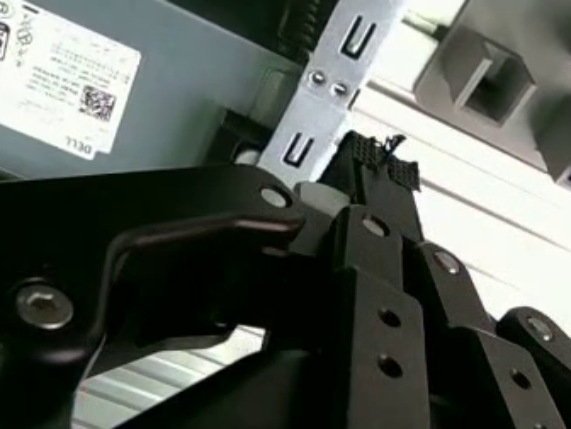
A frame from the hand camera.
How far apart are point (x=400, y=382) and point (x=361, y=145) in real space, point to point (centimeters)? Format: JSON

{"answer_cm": 8.8}

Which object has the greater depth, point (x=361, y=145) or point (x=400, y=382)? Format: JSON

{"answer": "point (x=361, y=145)"}

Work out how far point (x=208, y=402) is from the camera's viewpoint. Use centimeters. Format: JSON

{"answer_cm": 7.7}

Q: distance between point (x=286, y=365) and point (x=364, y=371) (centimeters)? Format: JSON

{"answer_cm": 1.2}

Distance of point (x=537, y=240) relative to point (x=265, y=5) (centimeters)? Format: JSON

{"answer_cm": 25.9}

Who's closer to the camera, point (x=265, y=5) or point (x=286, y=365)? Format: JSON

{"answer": "point (x=286, y=365)"}

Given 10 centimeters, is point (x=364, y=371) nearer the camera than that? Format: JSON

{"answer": true}

